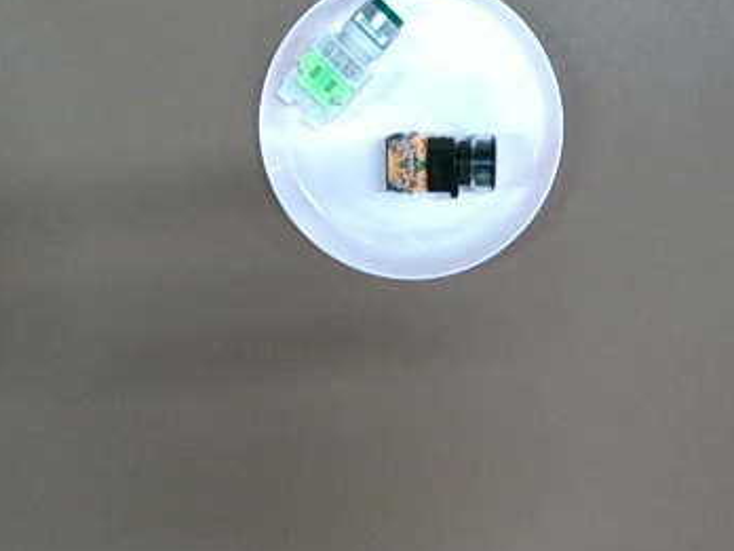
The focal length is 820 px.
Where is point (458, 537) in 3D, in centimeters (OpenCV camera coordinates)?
(6.6, 18.8, 57.9)

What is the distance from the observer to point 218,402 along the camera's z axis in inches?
22.48

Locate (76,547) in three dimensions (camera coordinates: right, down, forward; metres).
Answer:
(-0.211, 0.199, 0.609)

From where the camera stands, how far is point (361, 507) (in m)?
0.580

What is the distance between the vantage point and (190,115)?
525 millimetres

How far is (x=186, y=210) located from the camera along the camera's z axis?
0.541m

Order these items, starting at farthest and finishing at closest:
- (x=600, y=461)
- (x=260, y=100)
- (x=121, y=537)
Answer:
(x=121, y=537) > (x=600, y=461) > (x=260, y=100)

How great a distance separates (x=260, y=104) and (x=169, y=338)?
0.169 m

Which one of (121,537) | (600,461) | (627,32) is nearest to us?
(627,32)

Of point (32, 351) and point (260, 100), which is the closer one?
point (260, 100)

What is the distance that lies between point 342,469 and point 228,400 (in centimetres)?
9.3

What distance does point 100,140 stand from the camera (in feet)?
1.755

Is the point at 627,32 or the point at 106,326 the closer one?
the point at 627,32

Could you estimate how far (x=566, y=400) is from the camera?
1.793 feet

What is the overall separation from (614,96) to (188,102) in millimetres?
265

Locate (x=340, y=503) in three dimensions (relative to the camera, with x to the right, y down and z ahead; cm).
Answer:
(-1.8, 16.2, 58.1)

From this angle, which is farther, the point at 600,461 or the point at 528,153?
the point at 600,461

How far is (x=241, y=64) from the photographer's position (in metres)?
0.515

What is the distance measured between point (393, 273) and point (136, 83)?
0.653ft

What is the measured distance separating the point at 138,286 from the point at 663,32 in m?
0.372

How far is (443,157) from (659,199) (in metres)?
0.144

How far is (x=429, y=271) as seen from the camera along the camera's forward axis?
520mm

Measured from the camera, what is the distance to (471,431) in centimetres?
55.8
